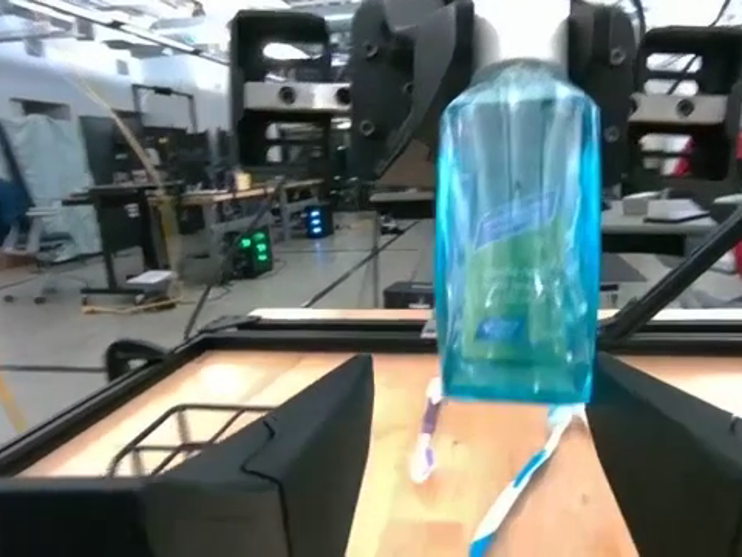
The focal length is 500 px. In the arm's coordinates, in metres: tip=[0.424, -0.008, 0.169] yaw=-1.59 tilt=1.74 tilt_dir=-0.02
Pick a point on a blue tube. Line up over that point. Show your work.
Blue tube: pixel (518, 232)
Going straight down, the gripper lands at: (474, 370)
Offset right in the image ~ 0.010 m
Offset up in the image ~ -0.004 m
Image right, in the arm's axes = (cos(yaw), sin(yaw)) = (cos(-1.59), sin(-1.59)) = (-0.019, -1.000)
Image up, in the arm's axes = (-sin(yaw), cos(yaw)) = (1.000, -0.019)
Move = offset right * image right + offset up * image up = 0.010 * (-0.019, -1.000) + (-0.004) * (1.000, -0.019) = (-0.004, -0.010) m
Goal = tip + move = (0.424, -0.008) + (-0.004, -0.010) = (0.420, -0.018) m
Distance to move = sqrt((-0.004)**2 + (-0.010)**2) = 0.011 m
Already lined up (within 0.02 m)? 0.011 < 0.02, so yes
